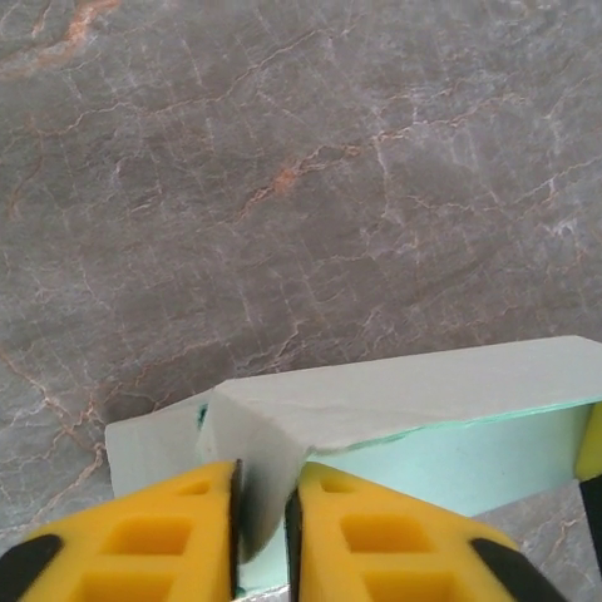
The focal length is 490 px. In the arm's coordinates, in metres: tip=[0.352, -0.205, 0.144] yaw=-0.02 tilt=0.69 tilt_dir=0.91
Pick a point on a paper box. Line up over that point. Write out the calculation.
Paper box: at (391, 408)
Going straight down, the gripper lands at: (264, 484)
Offset right in the image ≈ 0.026 m
Offset up in the image ≈ 0.014 m
Image right, in the arm's axes = (cos(yaw), sin(yaw)) = (cos(-0.02), sin(-0.02)) = (1.000, -0.020)
Image up, in the arm's axes = (-sin(yaw), cos(yaw)) = (0.020, 1.000)
Move = offset right × image right + offset up × image up = 0.026 × (1.000, -0.020) + 0.014 × (0.020, 1.000) = (0.026, 0.013) m
Target = tip + move = (0.352, -0.205) + (0.026, 0.013) = (0.378, -0.192) m
Length of the move = √(0.026² + 0.013²) = 0.029 m
Lined up already (within 0.02 m)? 0.029 ≥ 0.02, so no
